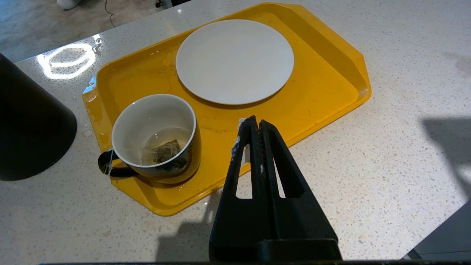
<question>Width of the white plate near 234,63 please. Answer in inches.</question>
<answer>Roughly 8 inches.</answer>
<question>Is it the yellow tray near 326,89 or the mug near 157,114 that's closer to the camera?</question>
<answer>The mug.</answer>
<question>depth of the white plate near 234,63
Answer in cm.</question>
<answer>Roughly 42 centimeters.</answer>
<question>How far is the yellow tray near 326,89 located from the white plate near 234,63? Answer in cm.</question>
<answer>Roughly 16 centimeters.</answer>
